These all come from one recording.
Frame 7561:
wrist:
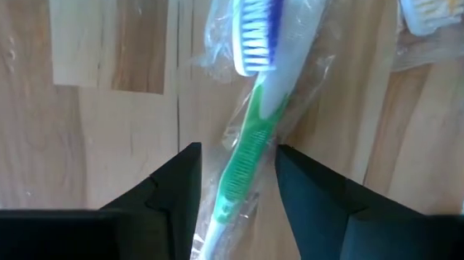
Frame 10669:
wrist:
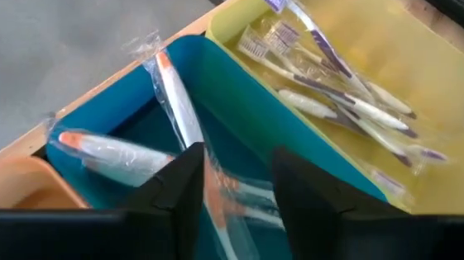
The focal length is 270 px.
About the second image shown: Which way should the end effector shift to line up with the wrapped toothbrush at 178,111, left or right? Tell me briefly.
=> Left!
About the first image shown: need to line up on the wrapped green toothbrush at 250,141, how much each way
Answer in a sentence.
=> Slide 0.4 centimetres right and 0.9 centimetres up.
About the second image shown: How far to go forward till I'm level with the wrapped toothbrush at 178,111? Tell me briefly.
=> Approx. 6.1 centimetres.
